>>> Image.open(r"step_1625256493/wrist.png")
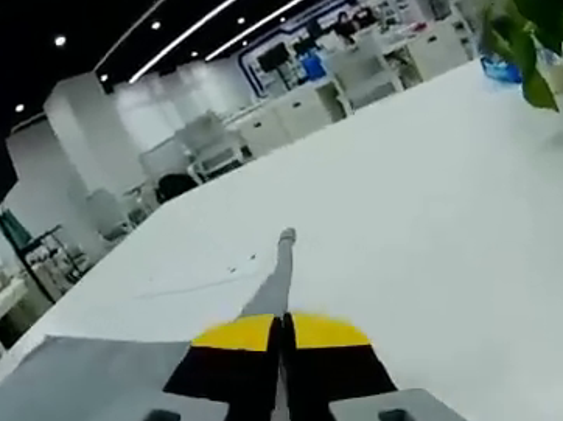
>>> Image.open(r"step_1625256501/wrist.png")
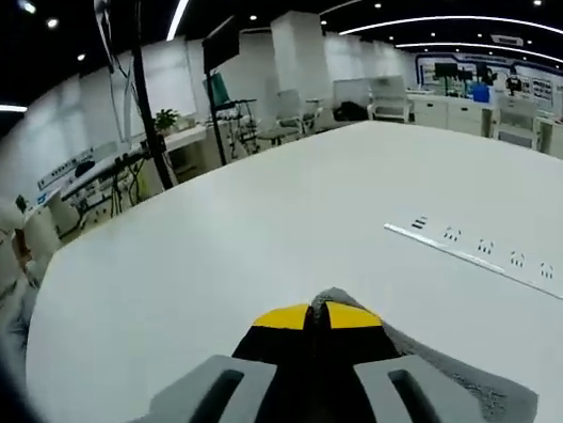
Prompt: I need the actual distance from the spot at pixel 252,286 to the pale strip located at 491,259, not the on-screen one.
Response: 0.24 m

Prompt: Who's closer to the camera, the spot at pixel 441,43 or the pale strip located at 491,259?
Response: the pale strip located at 491,259

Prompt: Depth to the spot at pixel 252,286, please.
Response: 0.20 m

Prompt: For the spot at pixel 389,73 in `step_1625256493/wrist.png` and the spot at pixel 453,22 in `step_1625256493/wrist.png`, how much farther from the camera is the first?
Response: 0.41 m

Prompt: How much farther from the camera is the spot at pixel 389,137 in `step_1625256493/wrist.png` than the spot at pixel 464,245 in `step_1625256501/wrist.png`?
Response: 0.38 m

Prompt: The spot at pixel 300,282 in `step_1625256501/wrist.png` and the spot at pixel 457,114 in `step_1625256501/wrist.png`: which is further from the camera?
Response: the spot at pixel 457,114 in `step_1625256501/wrist.png`

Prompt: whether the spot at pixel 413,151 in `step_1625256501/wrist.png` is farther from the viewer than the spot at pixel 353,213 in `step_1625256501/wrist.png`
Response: yes

